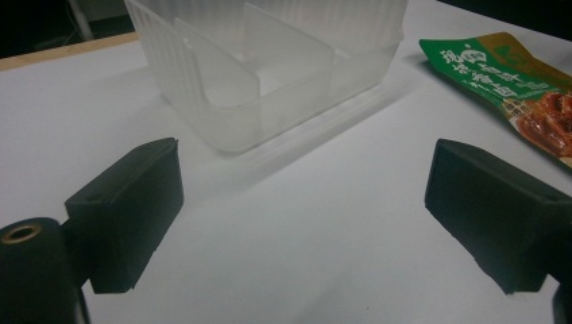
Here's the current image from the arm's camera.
**Question:** Please report how much more distance separates the camera from pixel (x=23, y=99) than from pixel (x=134, y=154). No need to be exact. Tell me briefly.
**Answer:** Pixel (x=23, y=99) sits deeper in the scene than pixel (x=134, y=154), by 185 millimeters.

**Question:** Please report how much more distance separates the camera from pixel (x=413, y=47) than from pixel (x=145, y=27). No need to be exact. Tell me briefly.
**Answer:** Pixel (x=413, y=47) sits deeper in the scene than pixel (x=145, y=27), by 189 millimeters.

**Question:** Please report how much more distance separates the camera from pixel (x=428, y=70) than from pixel (x=329, y=99). No need to be exact. Tell me briefly.
**Answer:** Pixel (x=428, y=70) sits deeper in the scene than pixel (x=329, y=99), by 91 millimeters.

**Question:** Range to pixel (x=503, y=146)? No need to be exact. Tell me briefly.
**Answer:** The range from the camera to pixel (x=503, y=146) is 263 millimeters.

**Question:** Based on this photo, what's the distance between pixel (x=413, y=47) and pixel (x=23, y=99)? No need to be exact. Tell me briefly.
**Answer:** The distance of pixel (x=413, y=47) from pixel (x=23, y=99) is about 451 millimeters.

**Question:** For the log: distance between pixel (x=428, y=70) and pixel (x=145, y=27)? No need to be exact. Tell me briefly.
**Answer:** Pixel (x=145, y=27) lies at a distance from pixel (x=428, y=70) of about 314 millimeters.

**Question:** What is the Euclidean distance between pixel (x=503, y=146) and pixel (x=329, y=99)? No need to be exact. Tell me briefly.
**Answer:** The straight-line distance between pixel (x=503, y=146) and pixel (x=329, y=99) is 163 millimeters.

